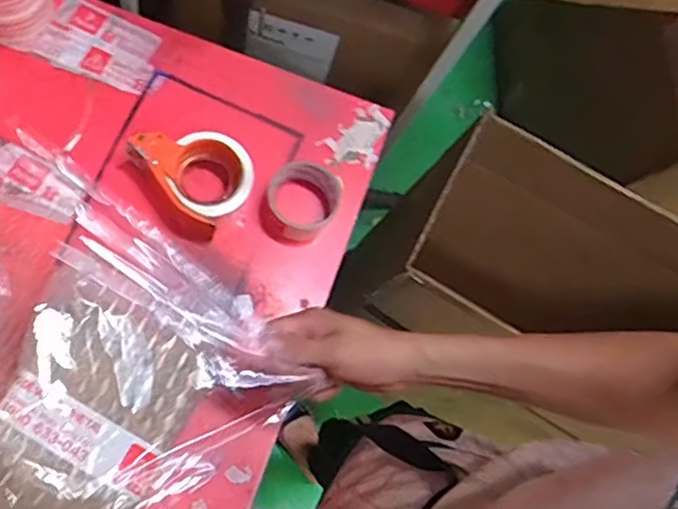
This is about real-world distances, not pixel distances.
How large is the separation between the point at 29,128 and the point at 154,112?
6.23 inches

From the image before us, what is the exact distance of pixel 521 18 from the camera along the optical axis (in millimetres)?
1345

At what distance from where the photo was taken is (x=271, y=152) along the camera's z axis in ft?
2.575

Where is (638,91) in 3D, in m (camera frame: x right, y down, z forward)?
(0.545, -0.313, 1.311)

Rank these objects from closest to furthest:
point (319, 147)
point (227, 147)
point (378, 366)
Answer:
1. point (378, 366)
2. point (227, 147)
3. point (319, 147)

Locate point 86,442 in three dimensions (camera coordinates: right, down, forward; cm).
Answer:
(-22.6, 16.7, 51.4)

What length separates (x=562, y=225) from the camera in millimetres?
1190

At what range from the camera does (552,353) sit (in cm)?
50.9

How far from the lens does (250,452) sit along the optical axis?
67.3 cm

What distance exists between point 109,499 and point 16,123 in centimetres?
47.2

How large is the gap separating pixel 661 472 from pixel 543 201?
88.9 centimetres

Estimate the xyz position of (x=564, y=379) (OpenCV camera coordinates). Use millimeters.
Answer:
(159, 92, 508)

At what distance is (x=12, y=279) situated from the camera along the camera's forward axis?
66.0 cm

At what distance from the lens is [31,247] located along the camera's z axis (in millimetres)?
674

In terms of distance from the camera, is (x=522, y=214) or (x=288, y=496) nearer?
(x=522, y=214)

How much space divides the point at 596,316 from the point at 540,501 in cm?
109.7

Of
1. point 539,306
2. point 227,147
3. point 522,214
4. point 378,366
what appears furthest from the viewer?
point 539,306

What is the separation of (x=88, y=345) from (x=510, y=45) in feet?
4.082

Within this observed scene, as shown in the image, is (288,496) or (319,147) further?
(288,496)

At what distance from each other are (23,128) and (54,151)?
0.053 meters

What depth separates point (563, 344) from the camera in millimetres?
508

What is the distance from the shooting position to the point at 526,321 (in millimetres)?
1502

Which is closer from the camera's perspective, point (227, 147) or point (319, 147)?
point (227, 147)
